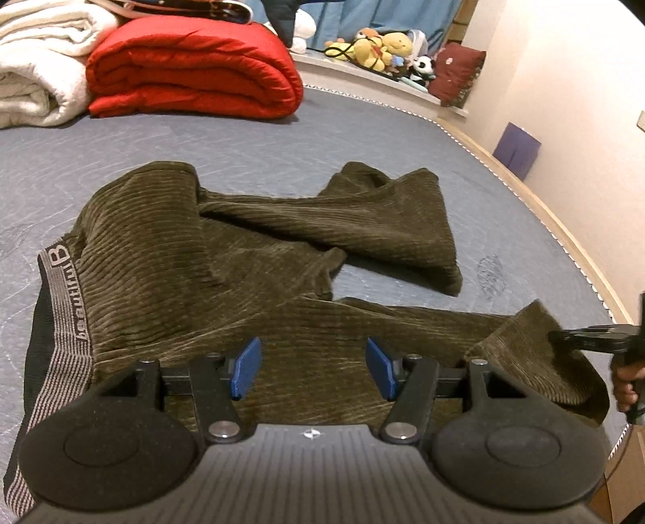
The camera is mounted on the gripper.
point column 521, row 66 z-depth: 97.9 cm.
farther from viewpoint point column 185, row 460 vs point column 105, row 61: Point column 105, row 61.
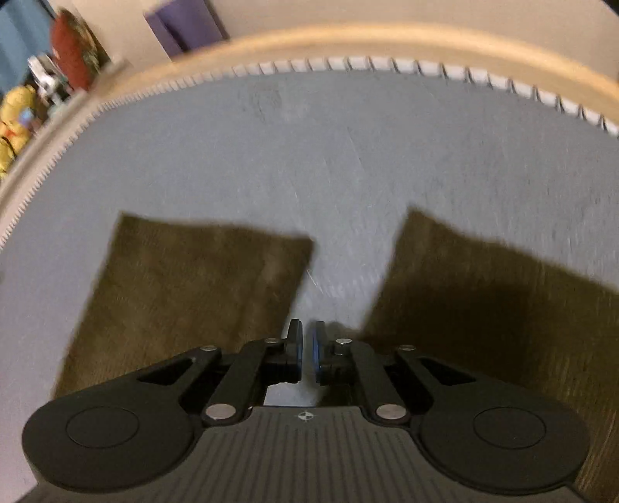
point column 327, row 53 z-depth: 32.4 cm.
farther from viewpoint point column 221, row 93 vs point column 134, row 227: Point column 221, row 93.
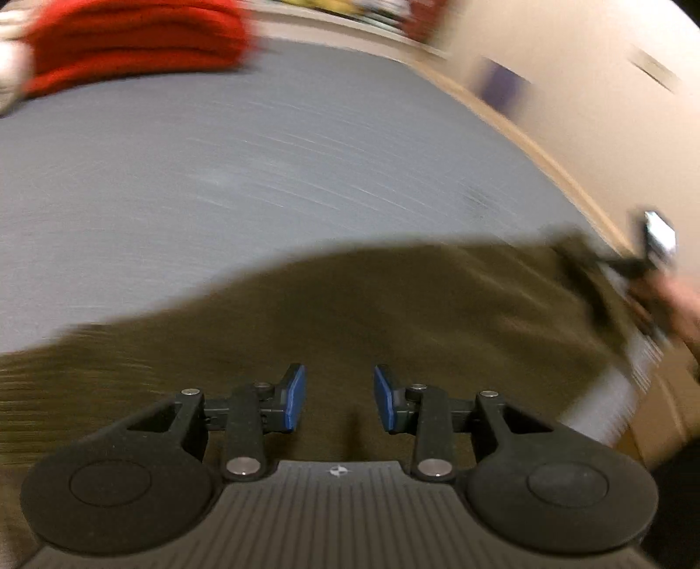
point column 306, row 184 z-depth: 36.8 cm.
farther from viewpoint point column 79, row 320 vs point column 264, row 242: Point column 264, row 242.
